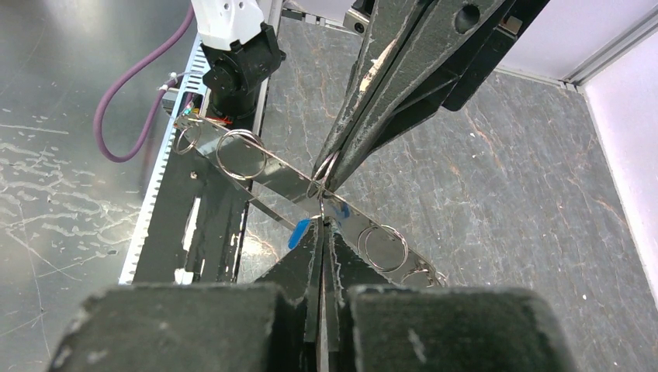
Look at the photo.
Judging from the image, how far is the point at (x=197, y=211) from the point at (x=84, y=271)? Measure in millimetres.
The distance is about 139 millimetres.
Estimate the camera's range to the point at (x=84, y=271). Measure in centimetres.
Maybe 38.0 centimetres.
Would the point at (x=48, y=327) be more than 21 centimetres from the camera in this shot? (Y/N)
Y
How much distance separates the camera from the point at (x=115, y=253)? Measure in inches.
It's 15.6 inches away.
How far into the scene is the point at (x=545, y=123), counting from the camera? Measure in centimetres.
Its depth is about 69.2 centimetres.
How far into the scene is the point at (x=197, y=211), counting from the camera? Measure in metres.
Close to 0.438 metres.
